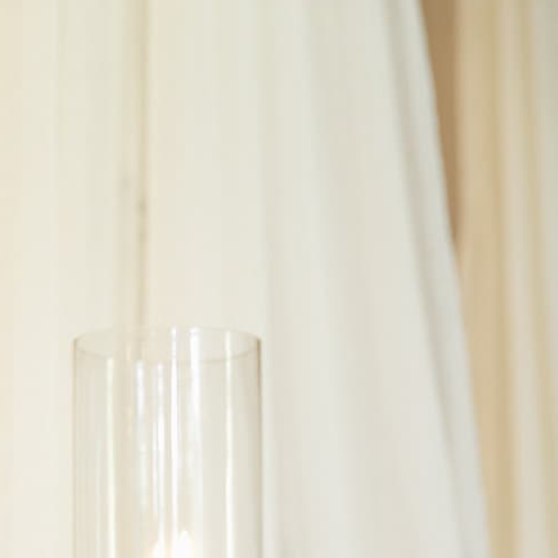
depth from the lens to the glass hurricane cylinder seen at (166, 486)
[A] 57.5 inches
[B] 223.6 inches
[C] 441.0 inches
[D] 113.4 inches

[A]

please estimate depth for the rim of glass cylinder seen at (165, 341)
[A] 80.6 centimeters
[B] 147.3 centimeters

[B]

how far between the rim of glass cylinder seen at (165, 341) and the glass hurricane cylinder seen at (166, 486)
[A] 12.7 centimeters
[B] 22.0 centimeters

[A]

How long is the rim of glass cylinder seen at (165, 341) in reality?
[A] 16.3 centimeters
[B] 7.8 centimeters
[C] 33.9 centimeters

[A]

